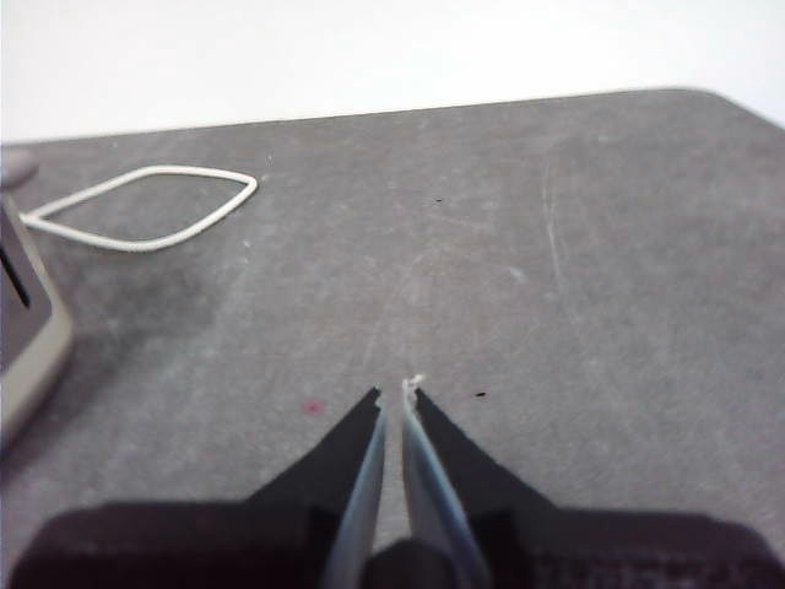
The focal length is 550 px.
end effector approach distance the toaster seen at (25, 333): 0.137m.
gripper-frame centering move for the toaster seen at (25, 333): 0.189m to the left / 0.047m down.
